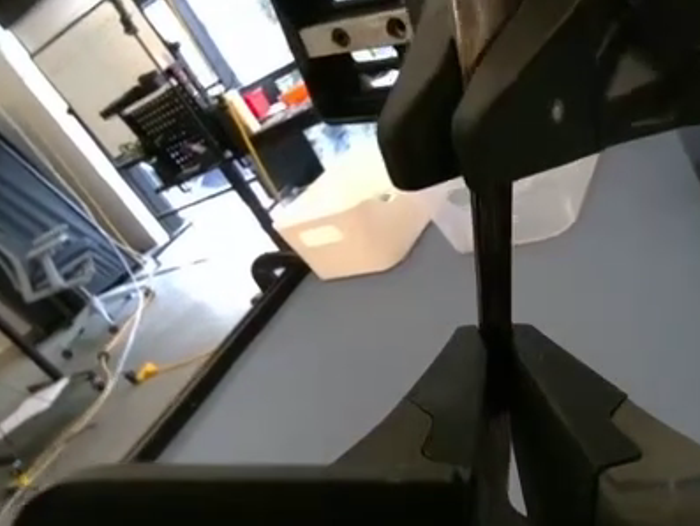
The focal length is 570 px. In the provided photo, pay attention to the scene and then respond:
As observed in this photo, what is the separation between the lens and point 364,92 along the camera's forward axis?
0.630ft

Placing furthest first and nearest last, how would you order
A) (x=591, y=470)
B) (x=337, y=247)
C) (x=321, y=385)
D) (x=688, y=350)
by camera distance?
(x=337, y=247) → (x=321, y=385) → (x=688, y=350) → (x=591, y=470)

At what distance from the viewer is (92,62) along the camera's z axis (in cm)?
401.1

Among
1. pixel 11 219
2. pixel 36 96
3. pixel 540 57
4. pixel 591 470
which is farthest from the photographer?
pixel 36 96

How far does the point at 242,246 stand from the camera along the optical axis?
4.134 m

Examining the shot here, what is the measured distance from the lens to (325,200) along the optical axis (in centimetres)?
67.5

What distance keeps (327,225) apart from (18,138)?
4.571 metres

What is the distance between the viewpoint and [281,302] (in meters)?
0.659

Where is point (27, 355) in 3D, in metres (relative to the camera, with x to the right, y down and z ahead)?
(-1.846, 0.535, 3.638)

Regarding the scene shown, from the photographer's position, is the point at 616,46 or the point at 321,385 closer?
the point at 616,46

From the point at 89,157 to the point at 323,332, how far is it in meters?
4.470

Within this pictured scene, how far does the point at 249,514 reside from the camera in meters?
0.037

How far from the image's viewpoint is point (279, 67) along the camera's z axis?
3.775m

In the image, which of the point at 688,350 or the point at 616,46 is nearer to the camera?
the point at 616,46

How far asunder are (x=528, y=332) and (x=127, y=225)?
484.3 centimetres

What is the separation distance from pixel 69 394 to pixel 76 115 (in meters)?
2.050

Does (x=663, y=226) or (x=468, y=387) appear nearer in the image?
(x=468, y=387)

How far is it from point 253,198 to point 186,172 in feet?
1.482

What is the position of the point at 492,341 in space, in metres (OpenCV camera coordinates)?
(0.025, 0.014, 0.096)

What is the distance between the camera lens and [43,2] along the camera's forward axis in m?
4.198

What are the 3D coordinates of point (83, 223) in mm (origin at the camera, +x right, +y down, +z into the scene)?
(-1873, -287, 4400)

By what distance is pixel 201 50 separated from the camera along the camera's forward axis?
3812 millimetres

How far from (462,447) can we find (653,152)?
514 mm
